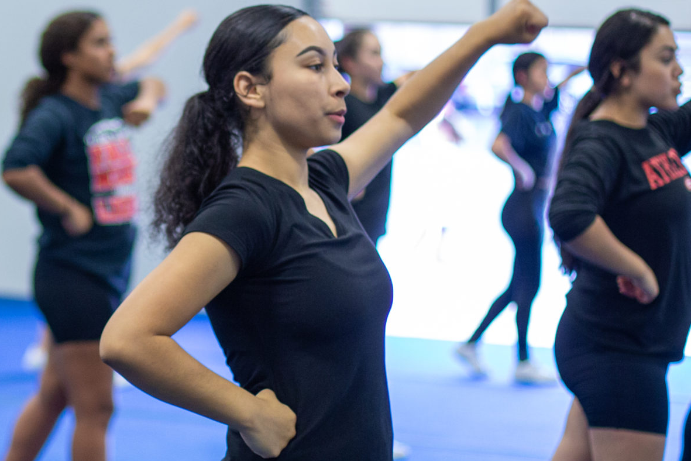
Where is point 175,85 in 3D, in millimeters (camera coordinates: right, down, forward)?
(-1186, -1010, 9202)

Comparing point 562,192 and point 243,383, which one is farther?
point 562,192

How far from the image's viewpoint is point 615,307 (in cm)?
305

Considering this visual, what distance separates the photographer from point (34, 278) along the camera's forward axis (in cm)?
402

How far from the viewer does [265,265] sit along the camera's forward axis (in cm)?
183

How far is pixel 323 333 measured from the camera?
72.6 inches

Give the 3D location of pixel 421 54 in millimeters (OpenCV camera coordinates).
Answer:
(519, -1216, 9315)

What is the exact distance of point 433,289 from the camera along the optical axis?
8.95 meters

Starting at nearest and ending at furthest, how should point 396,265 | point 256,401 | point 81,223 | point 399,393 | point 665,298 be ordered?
point 256,401
point 665,298
point 81,223
point 399,393
point 396,265

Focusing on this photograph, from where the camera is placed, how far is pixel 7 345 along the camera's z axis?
7825 mm

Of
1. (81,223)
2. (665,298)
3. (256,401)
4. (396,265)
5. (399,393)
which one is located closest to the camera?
(256,401)

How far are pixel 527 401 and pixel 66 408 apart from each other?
2938 millimetres

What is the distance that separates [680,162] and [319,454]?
166 cm

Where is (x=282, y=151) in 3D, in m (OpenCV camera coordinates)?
(-0.09, -0.12, 1.97)

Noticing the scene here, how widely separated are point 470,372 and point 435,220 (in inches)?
82.7

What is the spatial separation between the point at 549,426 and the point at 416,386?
1026mm

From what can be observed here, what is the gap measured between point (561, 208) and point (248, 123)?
1.18m

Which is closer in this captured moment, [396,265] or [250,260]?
[250,260]

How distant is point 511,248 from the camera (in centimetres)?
928

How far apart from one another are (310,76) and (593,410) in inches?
53.0

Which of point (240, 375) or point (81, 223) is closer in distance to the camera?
point (240, 375)

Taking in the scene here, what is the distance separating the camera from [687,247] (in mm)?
3097

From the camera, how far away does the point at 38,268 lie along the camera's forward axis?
4.00 metres
